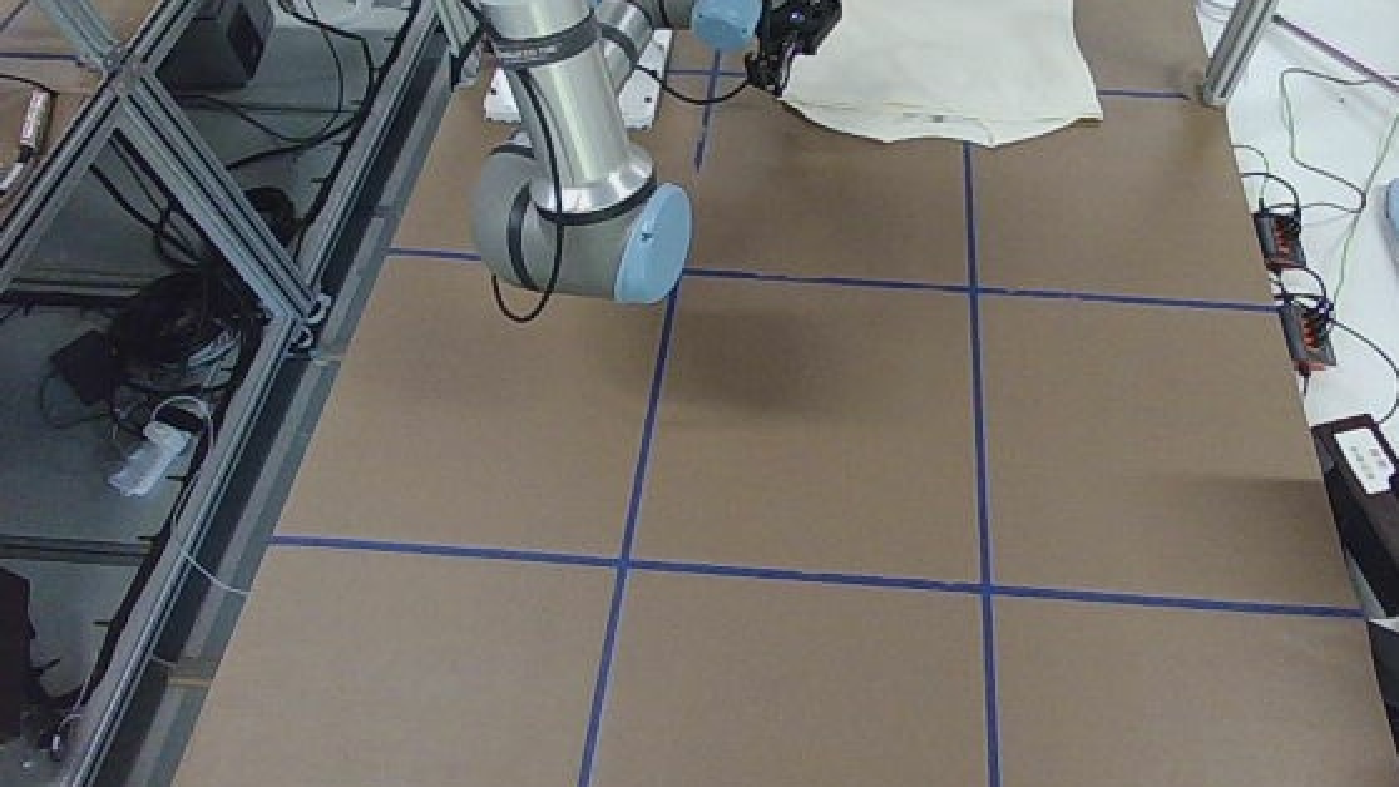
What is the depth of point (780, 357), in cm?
117.8
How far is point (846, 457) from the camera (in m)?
1.094
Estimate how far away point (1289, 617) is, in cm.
98.7
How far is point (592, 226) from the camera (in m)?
0.832
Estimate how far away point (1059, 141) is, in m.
1.399
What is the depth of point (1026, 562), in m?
1.026
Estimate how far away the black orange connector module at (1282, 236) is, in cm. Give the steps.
Edge pixels: (1274, 206), (1289, 267)
Actual span: about 9.3 cm
Span in pixels = sqrt((1289 - 1274)^2 + (267 - 206)^2) = 63 px
Focal length: about 930 px
Distance = focal length * actual span / span in pixels = 930 * 9.3 / 63 = 137.3 cm
